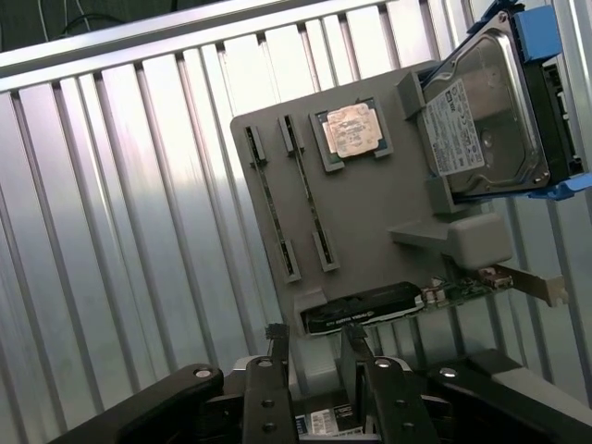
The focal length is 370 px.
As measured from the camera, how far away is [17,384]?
1.139 feet

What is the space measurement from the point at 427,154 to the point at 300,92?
5.22 inches

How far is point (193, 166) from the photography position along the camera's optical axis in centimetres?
34.6

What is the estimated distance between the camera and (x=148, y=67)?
34.3 centimetres

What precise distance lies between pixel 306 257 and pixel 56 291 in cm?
24.2

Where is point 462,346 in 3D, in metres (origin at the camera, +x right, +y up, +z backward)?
(0.164, -0.118, -0.355)

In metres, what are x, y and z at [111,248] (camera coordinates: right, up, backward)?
(-0.175, -0.021, -0.346)

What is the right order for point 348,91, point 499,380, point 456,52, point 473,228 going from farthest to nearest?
point 348,91 > point 499,380 > point 456,52 > point 473,228

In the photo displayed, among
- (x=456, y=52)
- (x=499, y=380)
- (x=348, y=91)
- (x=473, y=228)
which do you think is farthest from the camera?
(x=348, y=91)

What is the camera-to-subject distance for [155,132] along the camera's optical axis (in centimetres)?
34.6

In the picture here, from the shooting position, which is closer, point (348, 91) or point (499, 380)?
point (499, 380)

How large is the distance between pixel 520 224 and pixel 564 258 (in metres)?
0.057

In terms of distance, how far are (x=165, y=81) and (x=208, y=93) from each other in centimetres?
4.3

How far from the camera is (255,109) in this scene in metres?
0.345

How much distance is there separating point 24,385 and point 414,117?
0.451 metres

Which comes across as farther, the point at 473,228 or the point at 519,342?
the point at 519,342

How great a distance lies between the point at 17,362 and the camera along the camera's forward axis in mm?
347

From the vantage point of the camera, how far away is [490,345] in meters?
0.355

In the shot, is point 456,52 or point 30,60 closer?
point 456,52

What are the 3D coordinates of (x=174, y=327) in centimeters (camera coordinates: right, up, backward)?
(-11.6, -9.7, -34.8)

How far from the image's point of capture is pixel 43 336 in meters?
0.347

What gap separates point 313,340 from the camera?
1.148ft

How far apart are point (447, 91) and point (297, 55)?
0.491 ft
